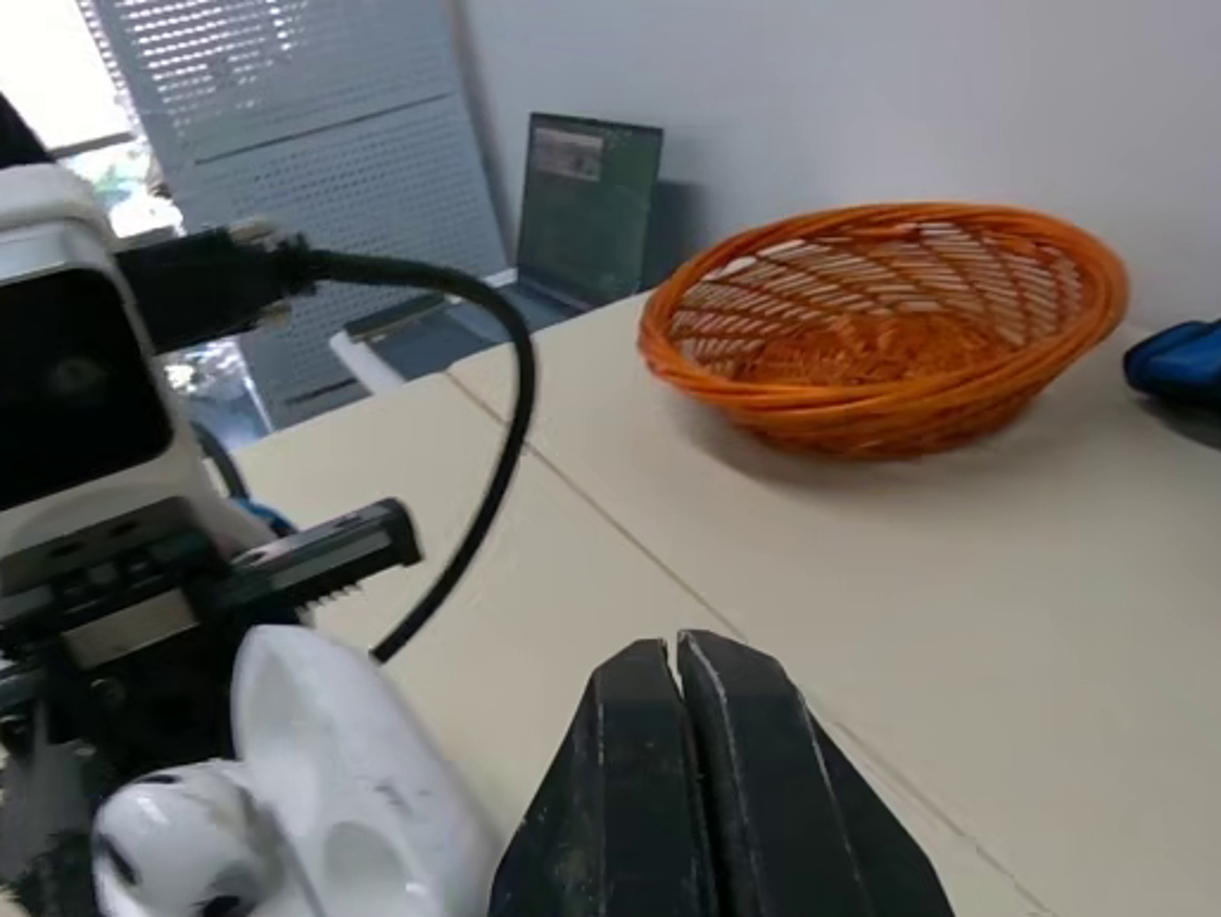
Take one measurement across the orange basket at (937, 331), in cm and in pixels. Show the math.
Real span ≈ 26.2 cm
Endpoints: (642, 331), (1110, 331)
Apparent span = 1110 - 642 = 468 px
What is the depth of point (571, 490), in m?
0.571
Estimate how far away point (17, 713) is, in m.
0.167
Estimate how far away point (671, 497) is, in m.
0.547
